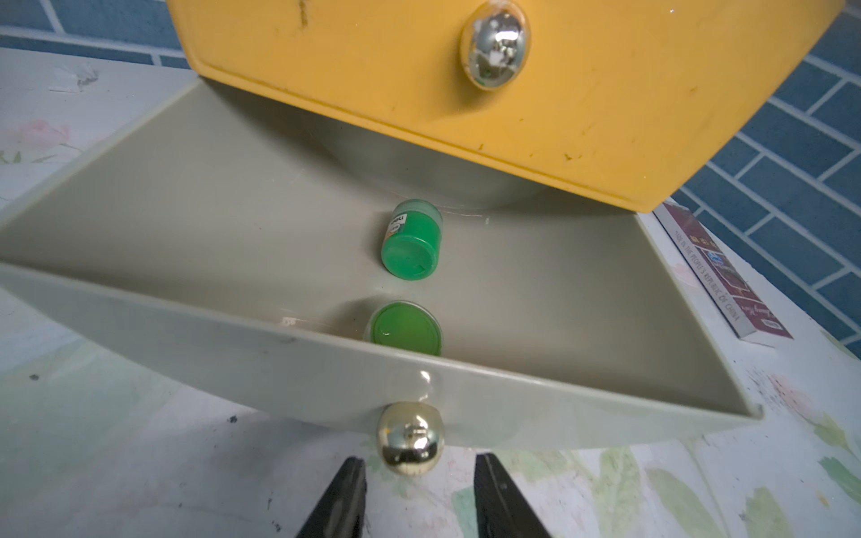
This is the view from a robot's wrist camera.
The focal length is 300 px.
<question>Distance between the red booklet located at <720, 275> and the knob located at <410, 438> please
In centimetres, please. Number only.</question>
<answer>41.5</answer>
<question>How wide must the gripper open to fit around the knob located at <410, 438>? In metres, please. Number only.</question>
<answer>0.019</answer>
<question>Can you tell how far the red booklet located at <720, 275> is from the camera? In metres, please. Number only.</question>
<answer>0.330</answer>
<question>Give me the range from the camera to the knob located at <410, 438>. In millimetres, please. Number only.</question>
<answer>85</answer>
